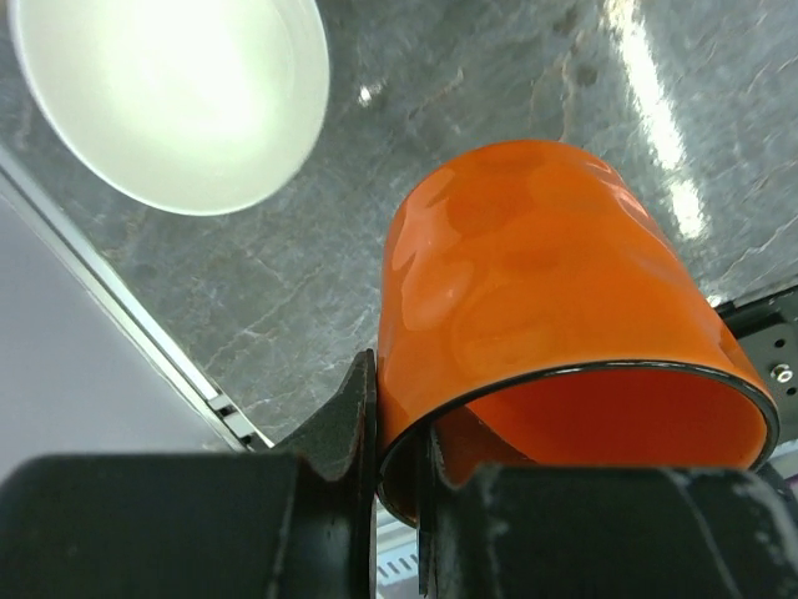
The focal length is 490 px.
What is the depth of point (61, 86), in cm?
19.5
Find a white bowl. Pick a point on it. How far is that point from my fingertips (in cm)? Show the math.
Where the fingertips would meet: pixel (400, 362), depth ≈ 14.9 cm
White bowl: pixel (190, 100), depth ≈ 22.9 cm
Ahead = object depth − fingertip depth = 22.9 − 14.9 = 8.0 cm
Right of the fingertips ≈ -10.0 cm
Down from the fingertips ≈ -11.3 cm
Straight-line distance = √(ahead² + right² + down²) = √(8.0² + (-10.0)² + (-11.3)²) = 17.1 cm
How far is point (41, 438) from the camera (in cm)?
28.5
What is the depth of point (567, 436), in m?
0.146
